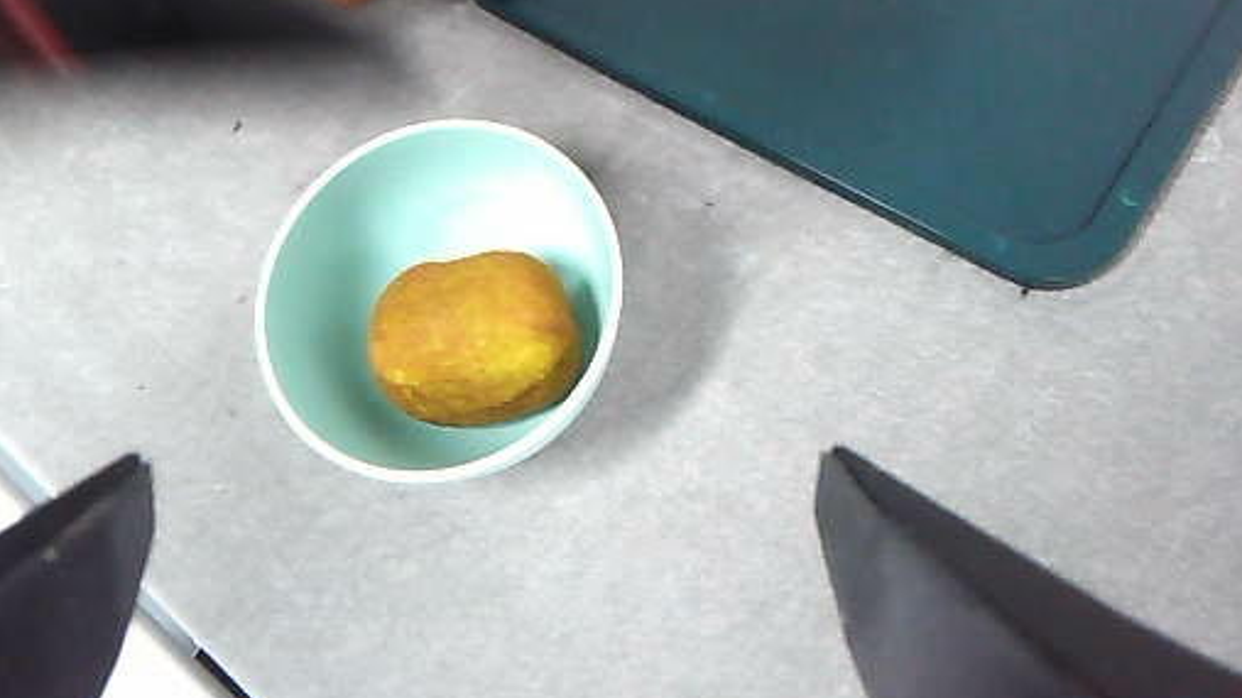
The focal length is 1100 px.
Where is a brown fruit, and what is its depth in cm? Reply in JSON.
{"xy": [476, 341], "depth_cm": 34.6}
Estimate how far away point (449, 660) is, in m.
0.355
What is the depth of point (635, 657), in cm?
34.1
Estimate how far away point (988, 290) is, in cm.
35.6
